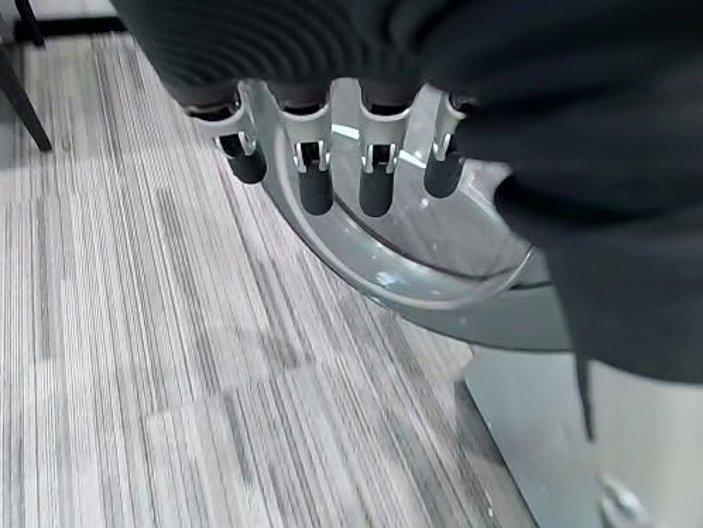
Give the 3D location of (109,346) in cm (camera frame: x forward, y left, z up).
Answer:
(63.0, 34.0, -11.6)

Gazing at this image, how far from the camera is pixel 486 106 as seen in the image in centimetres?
6.6

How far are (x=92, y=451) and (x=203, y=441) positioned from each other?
5.09 inches

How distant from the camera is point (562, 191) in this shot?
0.06 m

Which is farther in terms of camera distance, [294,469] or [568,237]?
[294,469]

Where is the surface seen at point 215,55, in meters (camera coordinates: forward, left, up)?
(0.077, 0.024, 0.036)

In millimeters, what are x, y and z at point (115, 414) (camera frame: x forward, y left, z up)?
(575, 303, -193)

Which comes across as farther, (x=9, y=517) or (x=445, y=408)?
(x=445, y=408)

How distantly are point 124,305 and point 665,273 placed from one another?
28.44 inches

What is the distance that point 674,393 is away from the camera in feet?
0.24

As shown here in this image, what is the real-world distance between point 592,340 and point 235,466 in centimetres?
57.2

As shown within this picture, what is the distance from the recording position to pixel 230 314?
0.68 metres

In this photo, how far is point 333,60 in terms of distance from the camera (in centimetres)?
7.8

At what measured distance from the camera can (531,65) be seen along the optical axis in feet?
0.18

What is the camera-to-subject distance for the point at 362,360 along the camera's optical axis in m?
0.67

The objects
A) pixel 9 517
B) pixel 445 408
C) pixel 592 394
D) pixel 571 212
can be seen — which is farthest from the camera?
pixel 445 408

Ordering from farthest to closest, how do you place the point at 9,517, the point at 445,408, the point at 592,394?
1. the point at 445,408
2. the point at 9,517
3. the point at 592,394

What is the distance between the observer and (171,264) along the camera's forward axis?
0.72m

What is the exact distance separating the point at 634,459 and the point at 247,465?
551 mm

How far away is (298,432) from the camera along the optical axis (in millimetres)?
597

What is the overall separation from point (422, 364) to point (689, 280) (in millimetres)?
647

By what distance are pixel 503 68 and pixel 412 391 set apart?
0.64 meters

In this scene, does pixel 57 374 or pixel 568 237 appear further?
pixel 57 374
